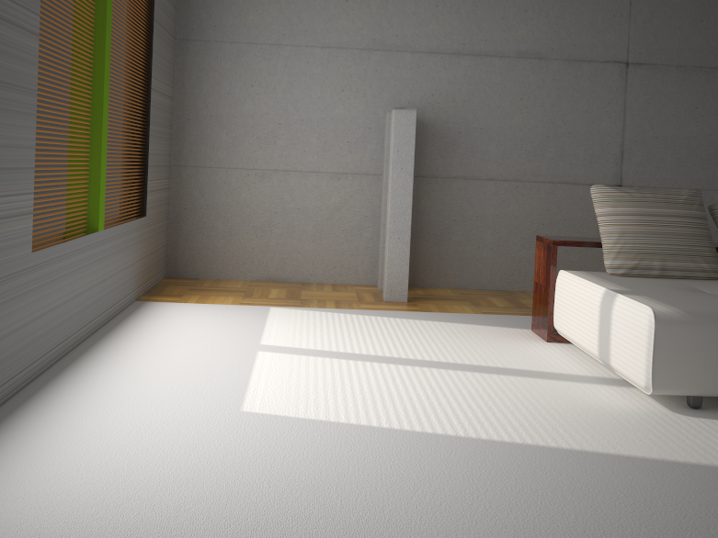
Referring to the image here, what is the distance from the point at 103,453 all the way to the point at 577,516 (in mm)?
1791

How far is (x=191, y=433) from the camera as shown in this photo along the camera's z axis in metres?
3.52

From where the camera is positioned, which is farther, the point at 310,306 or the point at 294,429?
the point at 310,306

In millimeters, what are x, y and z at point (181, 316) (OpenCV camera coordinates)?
(-1309, 345, 6041)

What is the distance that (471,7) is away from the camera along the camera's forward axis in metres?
7.77

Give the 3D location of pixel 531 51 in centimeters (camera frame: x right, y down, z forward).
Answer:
(170, -214, 785)

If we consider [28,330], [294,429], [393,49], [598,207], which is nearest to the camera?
[294,429]

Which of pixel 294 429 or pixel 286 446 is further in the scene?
pixel 294 429

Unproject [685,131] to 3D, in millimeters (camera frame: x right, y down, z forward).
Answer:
(3254, -1370, 8049)

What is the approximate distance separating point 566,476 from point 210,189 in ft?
17.5

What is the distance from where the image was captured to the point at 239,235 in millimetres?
7924

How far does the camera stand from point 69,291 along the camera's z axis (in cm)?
470

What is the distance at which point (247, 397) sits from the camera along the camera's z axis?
13.4ft

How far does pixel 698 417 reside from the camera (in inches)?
163

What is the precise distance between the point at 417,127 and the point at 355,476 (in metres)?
5.24

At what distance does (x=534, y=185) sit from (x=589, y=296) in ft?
10.5

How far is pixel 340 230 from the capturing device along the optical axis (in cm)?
797

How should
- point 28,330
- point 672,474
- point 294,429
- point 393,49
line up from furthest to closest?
point 393,49, point 28,330, point 294,429, point 672,474

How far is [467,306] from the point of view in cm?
710

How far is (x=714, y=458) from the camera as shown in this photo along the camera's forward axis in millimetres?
3554

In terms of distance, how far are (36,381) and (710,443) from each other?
3241 mm

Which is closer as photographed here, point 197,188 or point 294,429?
point 294,429

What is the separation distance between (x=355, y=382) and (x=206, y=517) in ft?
5.93
